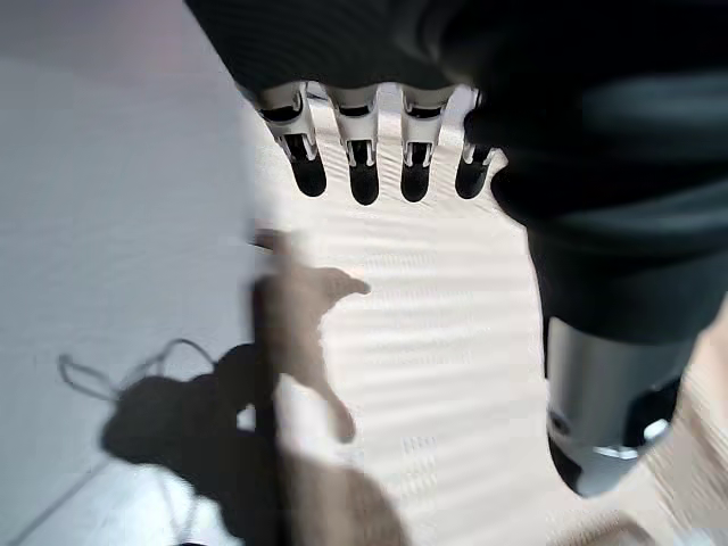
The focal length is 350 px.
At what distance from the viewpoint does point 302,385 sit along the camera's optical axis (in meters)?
0.22

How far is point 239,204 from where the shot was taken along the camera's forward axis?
0.845 feet

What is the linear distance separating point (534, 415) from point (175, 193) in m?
0.31

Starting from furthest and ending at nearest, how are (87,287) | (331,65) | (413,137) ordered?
(87,287) > (413,137) > (331,65)

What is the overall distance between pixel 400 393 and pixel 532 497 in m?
0.12

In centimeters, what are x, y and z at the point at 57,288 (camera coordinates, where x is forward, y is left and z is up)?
(19.4, 17.1, 0.3)

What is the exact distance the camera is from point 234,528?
7.18 inches

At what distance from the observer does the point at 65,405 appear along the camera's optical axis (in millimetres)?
175

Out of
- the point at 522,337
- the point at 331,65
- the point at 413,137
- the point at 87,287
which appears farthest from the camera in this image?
the point at 522,337

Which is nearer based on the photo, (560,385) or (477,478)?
(560,385)

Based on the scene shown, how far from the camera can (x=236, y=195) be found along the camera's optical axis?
0.26 meters

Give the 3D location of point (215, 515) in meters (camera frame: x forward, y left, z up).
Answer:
(0.181, 0.079, -0.113)

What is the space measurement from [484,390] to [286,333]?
0.16 meters

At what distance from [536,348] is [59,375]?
0.33 meters

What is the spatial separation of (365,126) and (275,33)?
0.233ft

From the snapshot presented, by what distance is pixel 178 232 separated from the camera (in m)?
0.23

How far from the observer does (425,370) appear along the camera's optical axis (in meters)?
0.27

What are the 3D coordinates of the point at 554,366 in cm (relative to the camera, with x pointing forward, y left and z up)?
(7.7, -3.9, -1.6)

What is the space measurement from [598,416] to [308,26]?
9.4cm

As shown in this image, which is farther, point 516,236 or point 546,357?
point 516,236

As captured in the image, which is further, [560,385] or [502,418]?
[502,418]

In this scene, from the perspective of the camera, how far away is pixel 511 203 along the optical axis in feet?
0.21

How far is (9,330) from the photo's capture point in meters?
0.18
